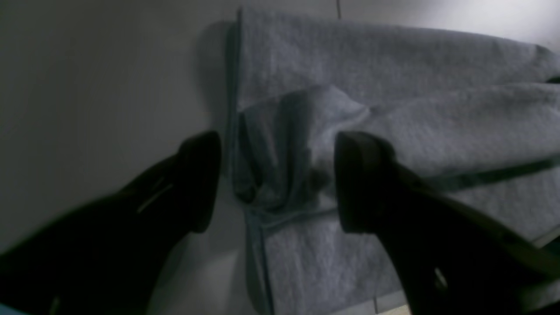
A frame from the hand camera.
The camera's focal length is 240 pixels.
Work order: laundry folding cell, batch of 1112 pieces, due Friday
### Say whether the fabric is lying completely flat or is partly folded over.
partly folded over

### Checking: how far is the spot at pixel [259, 15] from the spot at pixel [30, 60]? Give it in metres.
0.121 m.

### Could you estimate how far the spot near [280, 166] is from the camera? Give it in metres.
0.123 m.

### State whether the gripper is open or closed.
open

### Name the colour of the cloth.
grey

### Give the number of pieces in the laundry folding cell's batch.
1112 pieces

### Is the camera more than 0.08 m away from the spot at pixel [223, 231]?
Yep.

### dist the spot near [280, 166] to the spot at pixel [223, 231]? Give it in metres.
0.053 m.

